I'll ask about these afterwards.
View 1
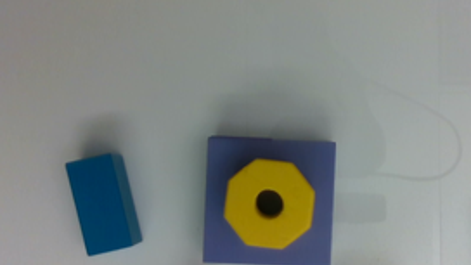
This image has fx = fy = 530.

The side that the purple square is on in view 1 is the right.
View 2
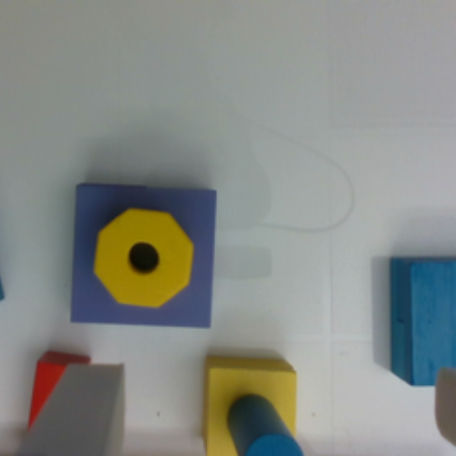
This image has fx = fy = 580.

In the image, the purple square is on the left.
